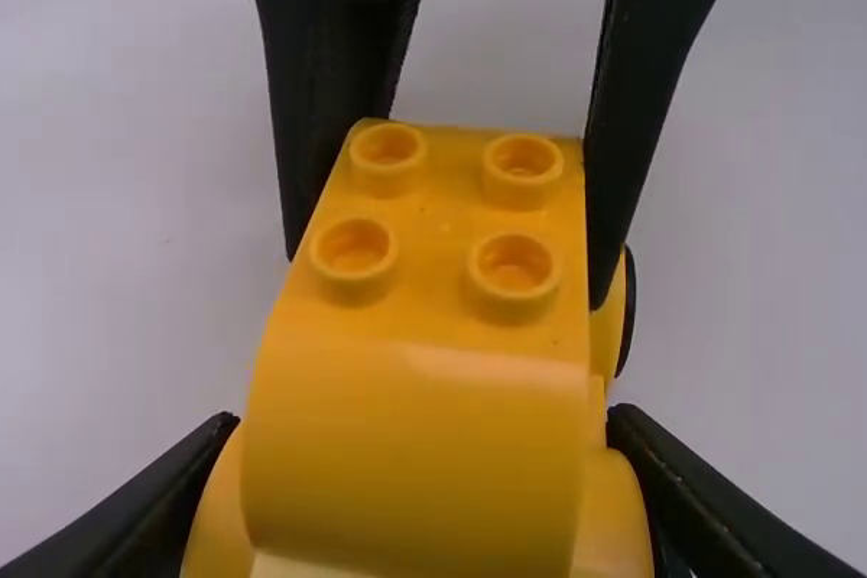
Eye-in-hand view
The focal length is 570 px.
1. Say whether the yellow block assembly at 412,455 is less than 2cm from the pincer tips.
nope
